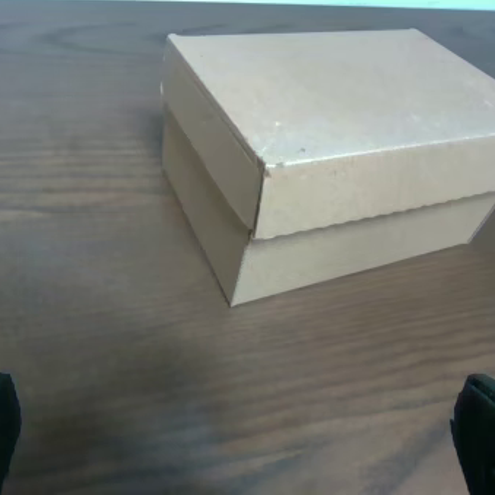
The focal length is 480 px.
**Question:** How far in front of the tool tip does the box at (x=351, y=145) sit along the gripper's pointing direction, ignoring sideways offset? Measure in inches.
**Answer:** About 5.7 in.

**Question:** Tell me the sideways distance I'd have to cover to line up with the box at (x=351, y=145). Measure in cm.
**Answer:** That's 5.5 cm right.

